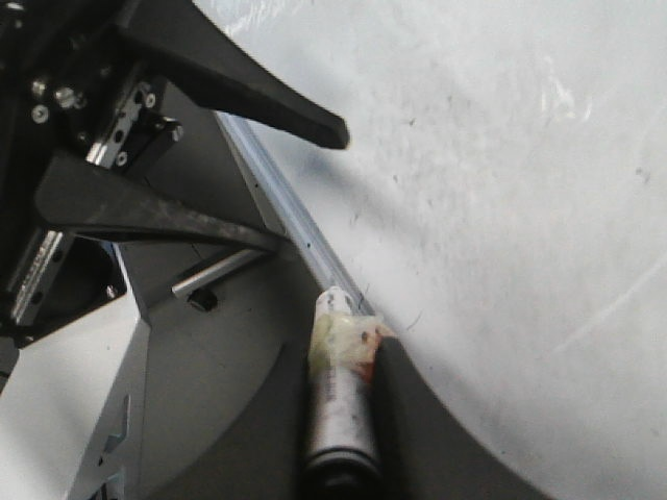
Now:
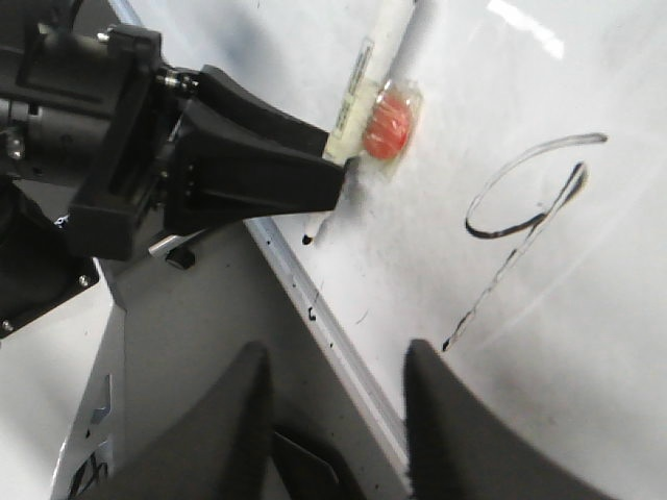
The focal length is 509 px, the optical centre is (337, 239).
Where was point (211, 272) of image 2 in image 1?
[234, 313]
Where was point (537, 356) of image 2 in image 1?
[636, 353]
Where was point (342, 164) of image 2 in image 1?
moved
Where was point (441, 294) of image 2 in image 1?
[512, 287]
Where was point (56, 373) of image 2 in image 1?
[74, 390]
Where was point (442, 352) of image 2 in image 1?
on the gripper
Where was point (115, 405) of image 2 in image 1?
[131, 432]
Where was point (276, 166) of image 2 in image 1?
moved
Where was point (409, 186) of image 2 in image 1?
[475, 169]
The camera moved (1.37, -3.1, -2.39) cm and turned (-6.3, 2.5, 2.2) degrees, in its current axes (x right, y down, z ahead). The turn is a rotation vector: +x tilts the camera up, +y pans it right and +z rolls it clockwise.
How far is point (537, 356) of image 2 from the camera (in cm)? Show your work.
In image 1: (636, 353)
Lens distortion: small
With the camera's turn undone = (636, 353) rotated by (6.3, -2.5, -2.2) degrees = (605, 283)
Parallax in y = 283 - 356 = -73 px
Pixels from centre = 283 - 239 = 44 px
Depth = (focal length * move down - pixels from centre * move ahead) / parallax = (509 * (-3.1) - 44 * (-2.39)) / (-73) = (-1577.9 - (-105.16)) / (-73) = -1472.74 / (-73) = 20.2 cm
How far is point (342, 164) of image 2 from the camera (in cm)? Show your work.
In image 1: it moved, so can't triangulate
Depth ~ 24.1 cm
